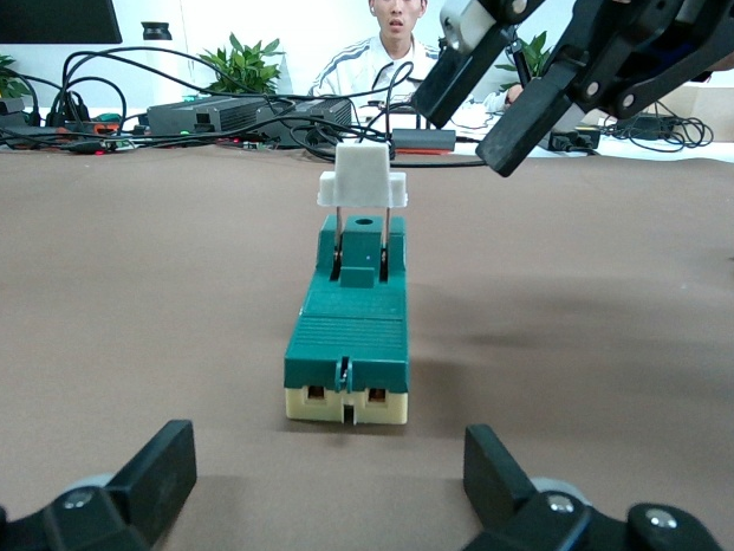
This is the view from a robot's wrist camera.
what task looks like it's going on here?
a robot arm seems to be getting ready to work the knife switch on the table.
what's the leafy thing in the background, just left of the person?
a green plant
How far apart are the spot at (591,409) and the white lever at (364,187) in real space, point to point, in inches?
Around 5.0 inches.
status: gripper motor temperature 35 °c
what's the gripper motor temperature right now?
the gripper motor is at 35 °c.
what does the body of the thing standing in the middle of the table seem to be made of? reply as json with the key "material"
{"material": "plastic"}
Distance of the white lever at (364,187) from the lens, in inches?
7.8 inches.
